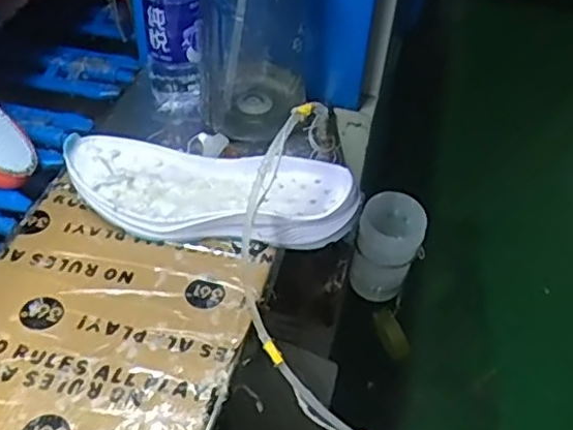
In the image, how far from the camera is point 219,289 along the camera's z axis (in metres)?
0.580

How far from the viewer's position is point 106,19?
956 mm

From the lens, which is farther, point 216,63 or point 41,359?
point 216,63

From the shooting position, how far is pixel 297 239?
60.5cm

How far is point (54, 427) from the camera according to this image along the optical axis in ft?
1.576

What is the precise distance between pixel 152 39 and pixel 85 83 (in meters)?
0.190

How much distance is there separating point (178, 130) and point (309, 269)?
22.8 centimetres

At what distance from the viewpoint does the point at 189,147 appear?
726 mm

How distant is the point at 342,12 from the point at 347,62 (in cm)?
6.4

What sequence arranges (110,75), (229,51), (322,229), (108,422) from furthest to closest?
(110,75) → (229,51) → (322,229) → (108,422)

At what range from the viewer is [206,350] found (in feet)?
1.761

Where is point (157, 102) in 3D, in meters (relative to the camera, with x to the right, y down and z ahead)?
(-0.151, -0.132, 0.773)

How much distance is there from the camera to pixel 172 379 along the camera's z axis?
0.515m

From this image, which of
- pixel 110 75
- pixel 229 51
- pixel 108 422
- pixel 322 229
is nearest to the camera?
pixel 108 422

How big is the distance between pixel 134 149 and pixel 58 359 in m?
0.235

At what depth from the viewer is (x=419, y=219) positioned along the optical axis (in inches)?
29.75

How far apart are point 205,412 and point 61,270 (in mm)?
192

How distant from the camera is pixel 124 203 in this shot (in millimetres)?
612

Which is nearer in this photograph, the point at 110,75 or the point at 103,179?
the point at 103,179

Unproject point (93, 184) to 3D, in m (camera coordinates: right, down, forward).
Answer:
(-0.181, -0.029, 0.621)

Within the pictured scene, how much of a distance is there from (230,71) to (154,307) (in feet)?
0.895

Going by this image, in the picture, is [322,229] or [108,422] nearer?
[108,422]

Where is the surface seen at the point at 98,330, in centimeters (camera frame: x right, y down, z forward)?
(-15.5, 9.5, 54.4)
